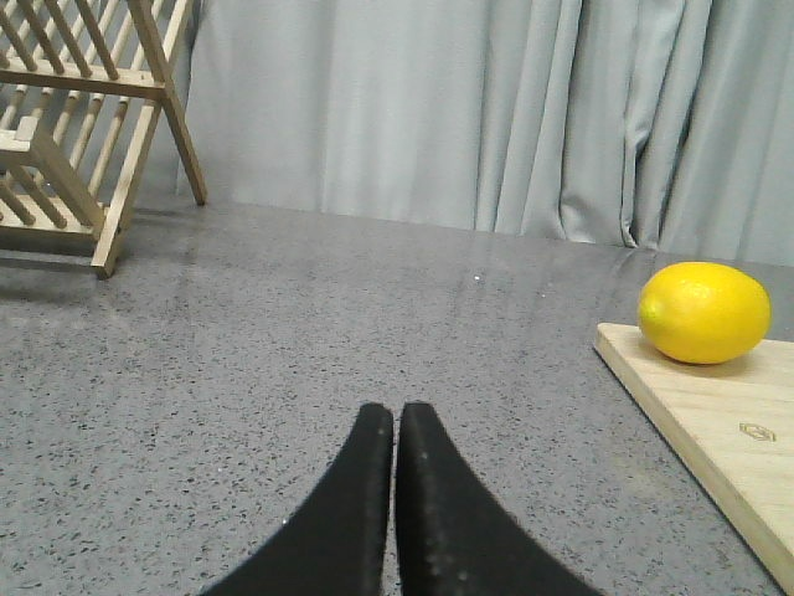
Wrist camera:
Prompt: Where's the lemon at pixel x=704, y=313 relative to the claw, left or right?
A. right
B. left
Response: A.

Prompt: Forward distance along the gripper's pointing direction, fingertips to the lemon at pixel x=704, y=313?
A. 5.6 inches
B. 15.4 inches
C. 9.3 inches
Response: C.

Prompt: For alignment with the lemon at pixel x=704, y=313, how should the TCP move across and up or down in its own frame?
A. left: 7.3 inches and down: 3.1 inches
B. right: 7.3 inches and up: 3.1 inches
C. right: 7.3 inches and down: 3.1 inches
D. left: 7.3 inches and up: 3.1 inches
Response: C.

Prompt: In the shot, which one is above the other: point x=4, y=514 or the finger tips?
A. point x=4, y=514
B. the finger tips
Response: B.

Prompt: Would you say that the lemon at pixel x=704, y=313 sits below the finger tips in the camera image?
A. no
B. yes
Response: A.

